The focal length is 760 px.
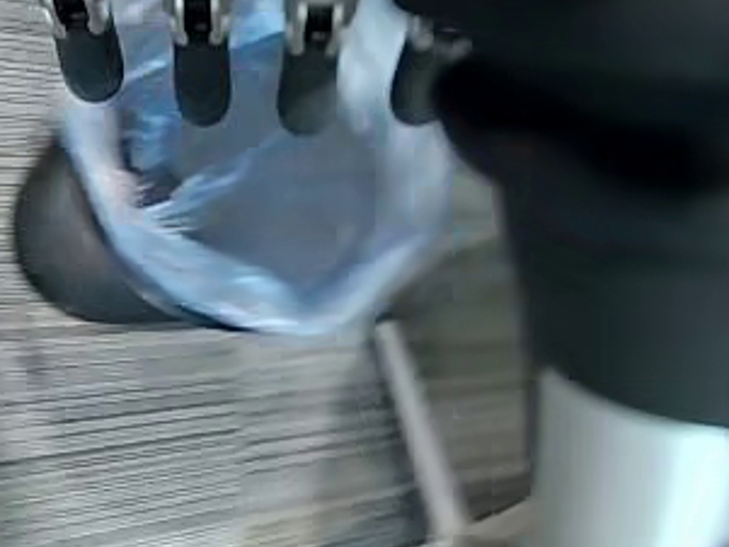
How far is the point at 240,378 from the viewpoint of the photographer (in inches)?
26.02

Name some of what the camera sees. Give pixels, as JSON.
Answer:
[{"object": "blue plastic bag", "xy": [253, 214]}]

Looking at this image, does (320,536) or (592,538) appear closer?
(592,538)

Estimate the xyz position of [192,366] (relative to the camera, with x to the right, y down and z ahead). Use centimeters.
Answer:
(-14.6, 7.8, 63.6)

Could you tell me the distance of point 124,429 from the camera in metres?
0.600

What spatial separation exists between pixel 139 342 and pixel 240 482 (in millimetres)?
151

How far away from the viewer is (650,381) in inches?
2.57

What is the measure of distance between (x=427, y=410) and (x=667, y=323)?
728 mm

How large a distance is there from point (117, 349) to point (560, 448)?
0.568 meters

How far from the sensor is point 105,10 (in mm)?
154

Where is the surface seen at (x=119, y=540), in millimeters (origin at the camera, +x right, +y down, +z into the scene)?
(-191, 208, 592)

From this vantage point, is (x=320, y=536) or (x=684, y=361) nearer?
(x=684, y=361)

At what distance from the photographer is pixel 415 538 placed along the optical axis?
750mm

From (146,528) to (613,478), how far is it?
0.597 m

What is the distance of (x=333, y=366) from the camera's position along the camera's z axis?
2.339 ft

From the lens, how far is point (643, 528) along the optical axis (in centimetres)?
7.5

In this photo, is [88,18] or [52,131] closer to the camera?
[88,18]

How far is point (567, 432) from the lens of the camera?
0.075 meters
